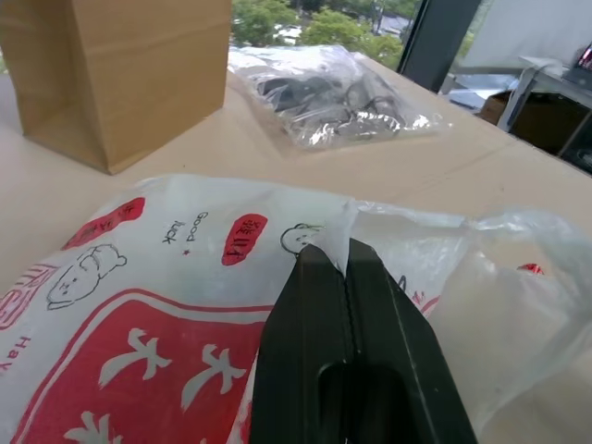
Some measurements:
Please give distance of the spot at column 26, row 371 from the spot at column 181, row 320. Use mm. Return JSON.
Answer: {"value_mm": 53}
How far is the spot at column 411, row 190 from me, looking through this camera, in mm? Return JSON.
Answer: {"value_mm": 379}
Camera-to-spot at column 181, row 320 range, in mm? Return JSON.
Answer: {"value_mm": 116}
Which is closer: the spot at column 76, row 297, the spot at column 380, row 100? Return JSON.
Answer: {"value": "spot at column 76, row 297"}
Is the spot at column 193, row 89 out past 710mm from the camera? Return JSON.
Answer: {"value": false}
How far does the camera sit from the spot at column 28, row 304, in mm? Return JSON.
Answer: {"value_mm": 135}
